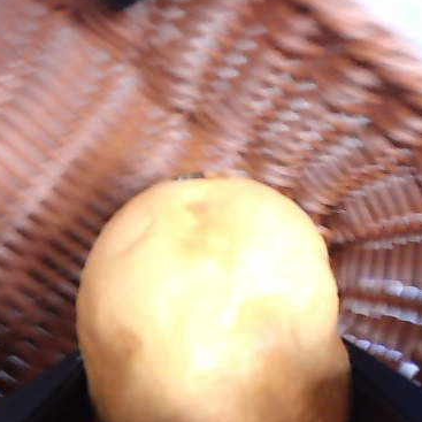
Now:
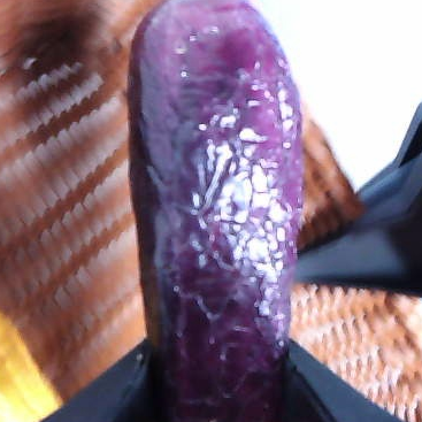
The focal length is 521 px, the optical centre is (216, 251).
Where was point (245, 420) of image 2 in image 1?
moved
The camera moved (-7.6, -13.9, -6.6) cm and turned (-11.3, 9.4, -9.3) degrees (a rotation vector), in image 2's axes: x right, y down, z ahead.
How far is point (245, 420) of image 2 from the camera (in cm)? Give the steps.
Match in image 1: it moved, so can't triangulate
Estimated depth ≈ 10.8 cm
